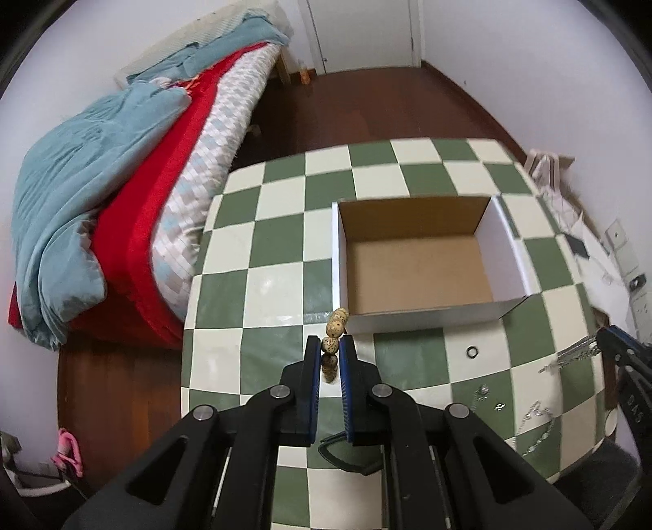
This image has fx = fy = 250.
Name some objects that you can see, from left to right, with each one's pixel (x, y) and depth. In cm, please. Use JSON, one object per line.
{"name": "red blanket", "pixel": [133, 310], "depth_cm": 39.6}
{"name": "white cardboard box", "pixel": [400, 264], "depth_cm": 28.0}

